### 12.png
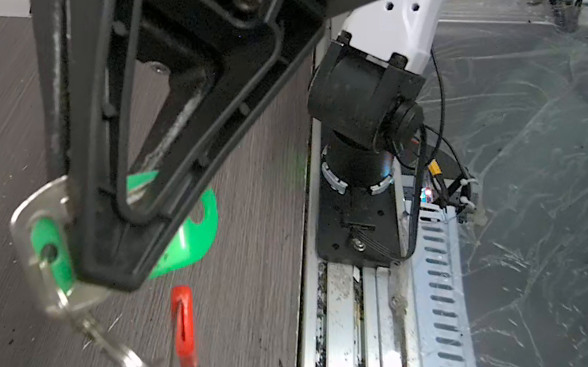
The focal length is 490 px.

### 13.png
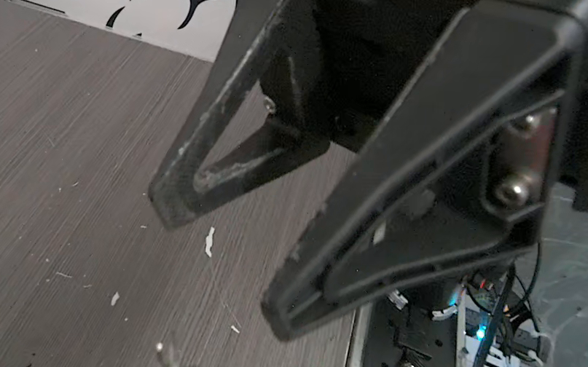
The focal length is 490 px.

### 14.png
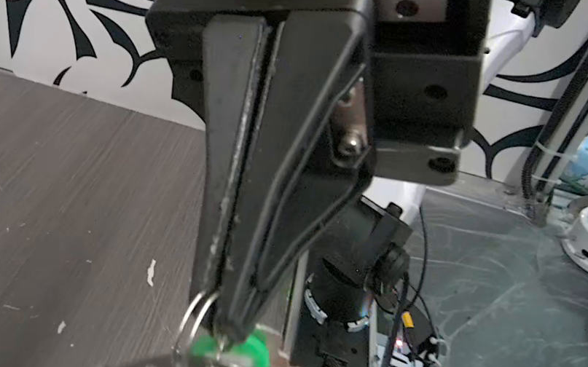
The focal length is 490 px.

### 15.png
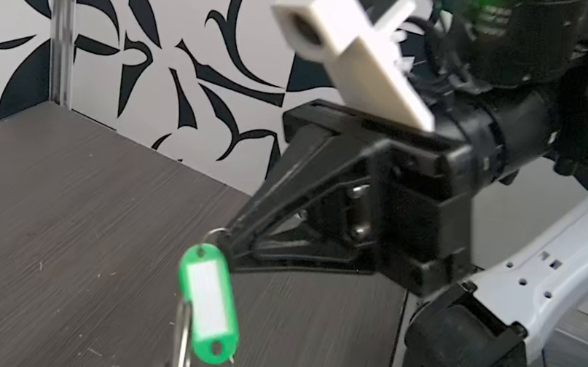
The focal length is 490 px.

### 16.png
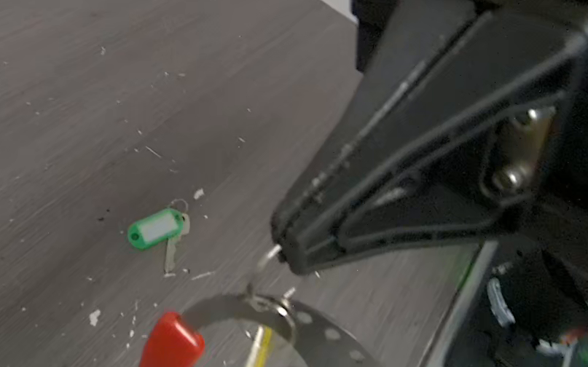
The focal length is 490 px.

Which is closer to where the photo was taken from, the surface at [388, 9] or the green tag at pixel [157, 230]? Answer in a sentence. The surface at [388, 9] is closest.
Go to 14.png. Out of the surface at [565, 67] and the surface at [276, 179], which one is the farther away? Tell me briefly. The surface at [565, 67], by depth.
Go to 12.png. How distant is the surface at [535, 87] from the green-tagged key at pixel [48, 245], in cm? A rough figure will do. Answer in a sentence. The distance is about 62 centimetres.
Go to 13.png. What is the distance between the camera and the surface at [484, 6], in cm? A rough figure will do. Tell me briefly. Roughly 12 centimetres from the viewpoint.
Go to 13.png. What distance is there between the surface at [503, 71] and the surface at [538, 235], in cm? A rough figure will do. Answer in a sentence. The distance is about 5 centimetres.
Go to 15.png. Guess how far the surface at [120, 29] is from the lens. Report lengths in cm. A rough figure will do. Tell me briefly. Around 86 centimetres.
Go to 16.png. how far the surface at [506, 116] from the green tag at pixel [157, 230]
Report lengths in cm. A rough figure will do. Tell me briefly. Just about 31 centimetres.
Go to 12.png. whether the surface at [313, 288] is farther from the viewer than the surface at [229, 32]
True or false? true
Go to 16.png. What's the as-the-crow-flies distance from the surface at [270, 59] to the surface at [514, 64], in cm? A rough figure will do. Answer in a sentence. It comes to 47 centimetres.
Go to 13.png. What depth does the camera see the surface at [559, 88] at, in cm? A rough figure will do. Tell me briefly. Roughly 13 centimetres.
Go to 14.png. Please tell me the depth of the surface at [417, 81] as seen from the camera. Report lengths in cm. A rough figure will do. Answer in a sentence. I'd estimate 16 centimetres.
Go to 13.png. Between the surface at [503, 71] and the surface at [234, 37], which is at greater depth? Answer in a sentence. I'd go with the surface at [234, 37].
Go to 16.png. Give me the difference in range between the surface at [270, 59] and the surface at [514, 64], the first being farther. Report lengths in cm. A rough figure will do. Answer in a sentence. It's 45 centimetres deeper.
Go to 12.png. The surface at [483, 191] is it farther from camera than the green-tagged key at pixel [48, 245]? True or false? true
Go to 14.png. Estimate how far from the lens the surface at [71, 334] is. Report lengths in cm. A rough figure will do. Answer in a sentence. That's 46 centimetres.
